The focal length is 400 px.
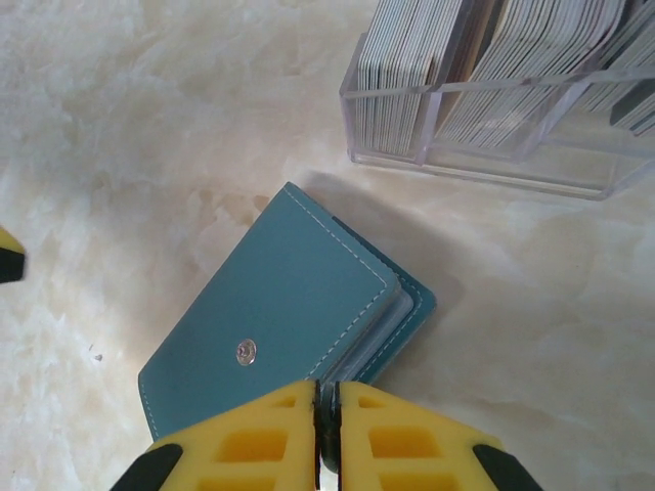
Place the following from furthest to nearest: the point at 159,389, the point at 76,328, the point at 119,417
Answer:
the point at 76,328, the point at 119,417, the point at 159,389

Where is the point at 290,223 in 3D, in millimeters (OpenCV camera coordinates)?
(-13, -9, 145)

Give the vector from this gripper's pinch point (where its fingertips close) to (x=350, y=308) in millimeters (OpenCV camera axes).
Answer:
(6, -18, 26)

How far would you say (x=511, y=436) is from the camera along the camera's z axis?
0.119 metres

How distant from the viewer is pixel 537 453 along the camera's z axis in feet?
0.378

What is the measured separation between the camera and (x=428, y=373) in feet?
0.441

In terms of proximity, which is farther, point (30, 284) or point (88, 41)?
point (88, 41)

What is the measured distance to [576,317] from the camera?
0.120 metres

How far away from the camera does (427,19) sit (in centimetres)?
10.3

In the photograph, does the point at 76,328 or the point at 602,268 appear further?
the point at 76,328

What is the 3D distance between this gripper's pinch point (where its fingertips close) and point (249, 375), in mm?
48

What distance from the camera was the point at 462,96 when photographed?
104 millimetres

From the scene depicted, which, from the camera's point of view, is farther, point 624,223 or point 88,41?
point 88,41

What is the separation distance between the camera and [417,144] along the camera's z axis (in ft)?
0.449

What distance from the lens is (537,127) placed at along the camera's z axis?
0.106m

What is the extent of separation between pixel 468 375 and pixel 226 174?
0.472 ft

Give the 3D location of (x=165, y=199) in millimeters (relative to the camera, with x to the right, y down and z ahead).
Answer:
(-88, -27, 218)

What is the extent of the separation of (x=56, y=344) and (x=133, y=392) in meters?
0.073

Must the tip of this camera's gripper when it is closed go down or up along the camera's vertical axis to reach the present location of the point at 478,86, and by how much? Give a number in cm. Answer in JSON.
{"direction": "up", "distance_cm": 7.5}

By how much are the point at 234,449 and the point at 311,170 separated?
0.130 meters

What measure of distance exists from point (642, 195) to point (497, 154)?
0.043 m

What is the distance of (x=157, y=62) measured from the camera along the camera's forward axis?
257 millimetres

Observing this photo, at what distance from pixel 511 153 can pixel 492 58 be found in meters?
0.047

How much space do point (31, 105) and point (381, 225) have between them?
0.330 meters

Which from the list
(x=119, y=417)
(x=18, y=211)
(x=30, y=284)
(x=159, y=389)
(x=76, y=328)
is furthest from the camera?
(x=18, y=211)

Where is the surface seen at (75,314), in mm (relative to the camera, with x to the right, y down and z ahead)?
(-144, 37, 228)

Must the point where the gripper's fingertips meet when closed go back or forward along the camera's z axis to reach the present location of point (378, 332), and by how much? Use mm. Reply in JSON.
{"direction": "forward", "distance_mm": 30}
